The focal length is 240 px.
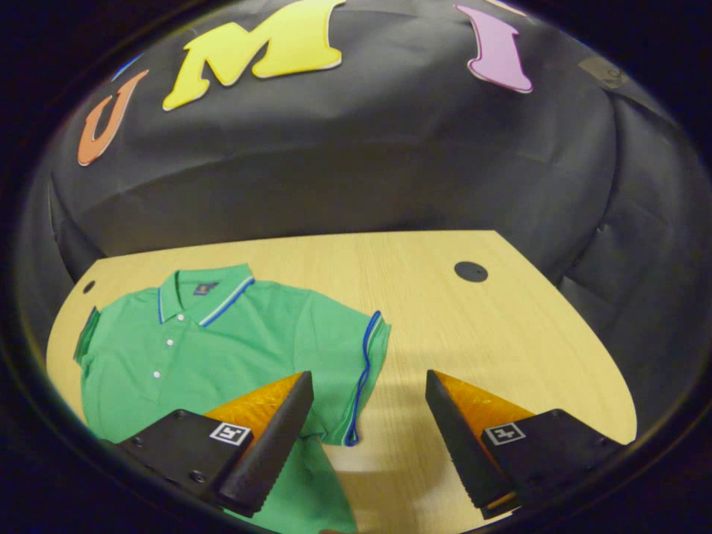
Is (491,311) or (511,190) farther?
(511,190)

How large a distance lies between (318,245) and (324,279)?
11.3 cm

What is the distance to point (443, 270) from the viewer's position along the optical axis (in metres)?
0.349

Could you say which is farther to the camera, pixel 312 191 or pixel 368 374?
pixel 312 191

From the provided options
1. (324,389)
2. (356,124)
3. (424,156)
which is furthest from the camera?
(424,156)

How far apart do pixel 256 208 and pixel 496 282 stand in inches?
17.21

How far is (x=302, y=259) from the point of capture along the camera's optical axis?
386 millimetres

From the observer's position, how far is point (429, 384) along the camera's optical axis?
0.424 ft

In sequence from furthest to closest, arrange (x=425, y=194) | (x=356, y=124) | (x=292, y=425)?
1. (x=425, y=194)
2. (x=356, y=124)
3. (x=292, y=425)

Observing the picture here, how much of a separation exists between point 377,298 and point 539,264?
54.7cm

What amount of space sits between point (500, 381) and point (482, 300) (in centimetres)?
13.7

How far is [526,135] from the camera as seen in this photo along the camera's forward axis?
0.308 meters

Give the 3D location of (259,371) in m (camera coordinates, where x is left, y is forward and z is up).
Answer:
(0.096, 0.198, -0.114)

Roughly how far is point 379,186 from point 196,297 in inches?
14.54

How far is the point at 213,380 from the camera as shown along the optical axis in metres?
0.179

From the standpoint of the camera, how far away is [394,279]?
0.334 meters

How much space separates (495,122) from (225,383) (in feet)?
1.937

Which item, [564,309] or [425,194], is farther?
[425,194]

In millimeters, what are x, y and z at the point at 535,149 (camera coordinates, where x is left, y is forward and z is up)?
(-365, 324, 282)

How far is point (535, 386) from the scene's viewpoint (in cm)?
16.0

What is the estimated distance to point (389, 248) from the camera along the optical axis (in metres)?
0.412

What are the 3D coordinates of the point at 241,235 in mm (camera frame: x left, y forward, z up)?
(235, 445, 74)

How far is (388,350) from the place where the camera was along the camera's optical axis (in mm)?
227
